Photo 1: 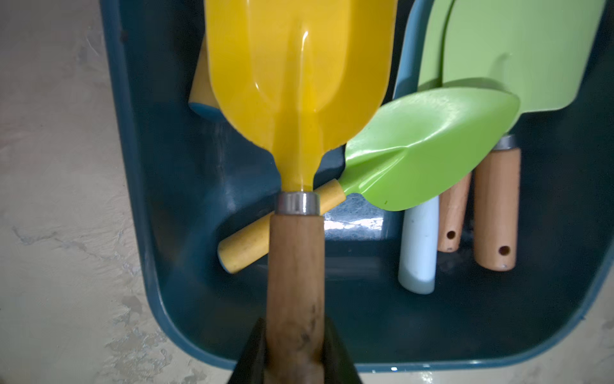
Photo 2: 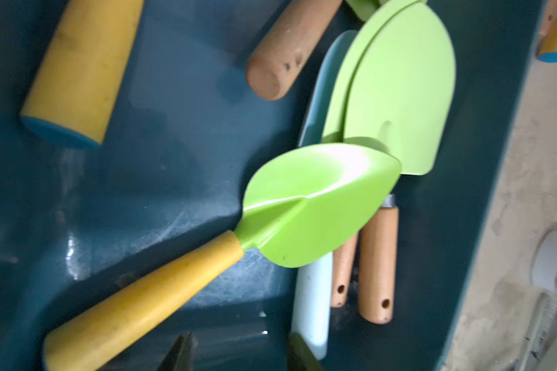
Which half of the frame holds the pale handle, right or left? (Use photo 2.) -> left
